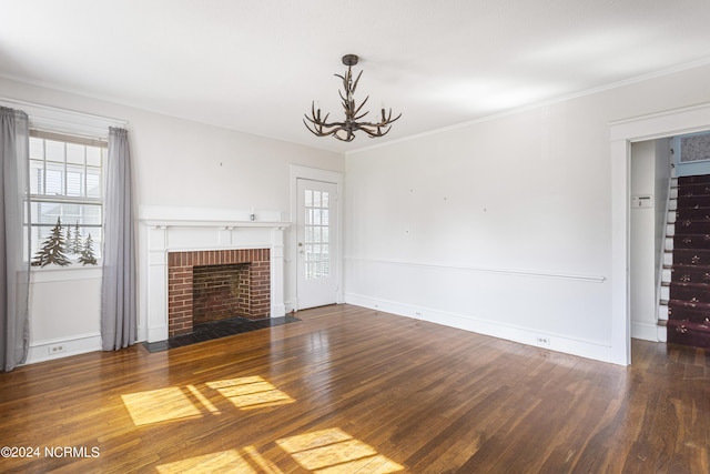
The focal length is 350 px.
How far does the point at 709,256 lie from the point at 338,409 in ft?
16.5

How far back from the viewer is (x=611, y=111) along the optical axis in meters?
3.49

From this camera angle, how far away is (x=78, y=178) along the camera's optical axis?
12.3ft

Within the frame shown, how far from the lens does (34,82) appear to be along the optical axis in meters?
3.44

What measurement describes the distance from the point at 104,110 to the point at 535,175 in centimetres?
493

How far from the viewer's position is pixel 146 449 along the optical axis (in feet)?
6.95

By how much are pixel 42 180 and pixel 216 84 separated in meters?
2.01

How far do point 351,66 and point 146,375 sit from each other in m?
3.34

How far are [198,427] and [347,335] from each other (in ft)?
7.43

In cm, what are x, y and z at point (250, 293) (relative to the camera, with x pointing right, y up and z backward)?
(-154, -83, -512)

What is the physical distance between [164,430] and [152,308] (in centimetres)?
220

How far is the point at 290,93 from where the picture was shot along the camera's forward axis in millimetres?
3758

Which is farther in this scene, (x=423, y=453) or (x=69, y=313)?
(x=69, y=313)

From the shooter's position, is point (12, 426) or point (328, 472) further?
point (12, 426)

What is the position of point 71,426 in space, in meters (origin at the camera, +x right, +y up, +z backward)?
(-1.91, -1.28, -2.35)

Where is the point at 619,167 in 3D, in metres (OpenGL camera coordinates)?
(2.61, 0.69, -3.43)

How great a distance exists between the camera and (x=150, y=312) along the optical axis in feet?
13.5

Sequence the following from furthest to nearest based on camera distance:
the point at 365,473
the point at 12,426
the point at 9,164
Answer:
the point at 9,164 → the point at 12,426 → the point at 365,473

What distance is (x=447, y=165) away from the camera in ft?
15.9

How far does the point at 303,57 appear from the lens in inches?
117

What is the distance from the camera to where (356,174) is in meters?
6.19

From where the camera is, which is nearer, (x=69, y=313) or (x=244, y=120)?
(x=69, y=313)

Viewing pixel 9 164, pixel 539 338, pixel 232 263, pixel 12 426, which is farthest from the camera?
pixel 232 263
